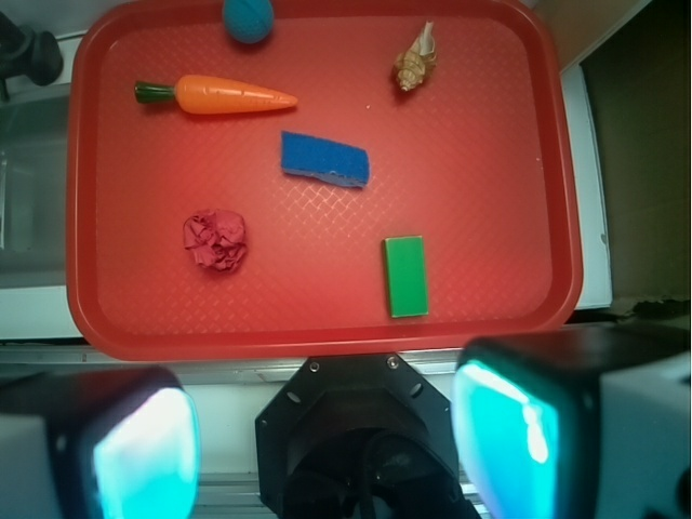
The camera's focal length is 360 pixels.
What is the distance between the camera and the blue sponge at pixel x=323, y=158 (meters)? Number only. 0.269
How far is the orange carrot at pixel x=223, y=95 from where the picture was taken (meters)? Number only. 0.267
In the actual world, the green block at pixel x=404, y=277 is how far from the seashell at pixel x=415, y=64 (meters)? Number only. 0.161
